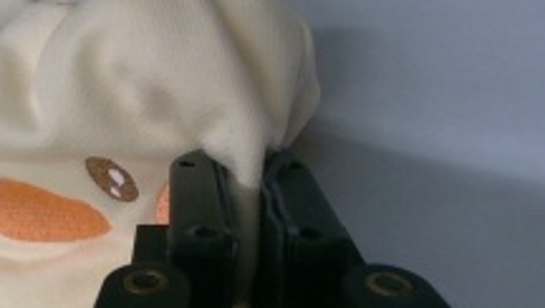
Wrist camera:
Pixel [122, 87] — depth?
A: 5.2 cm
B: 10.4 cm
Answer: B
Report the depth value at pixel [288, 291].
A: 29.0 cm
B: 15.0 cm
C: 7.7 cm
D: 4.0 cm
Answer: C
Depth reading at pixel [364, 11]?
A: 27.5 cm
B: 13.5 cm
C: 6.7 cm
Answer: B
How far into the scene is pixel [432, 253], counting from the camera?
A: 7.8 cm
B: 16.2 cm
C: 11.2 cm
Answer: C
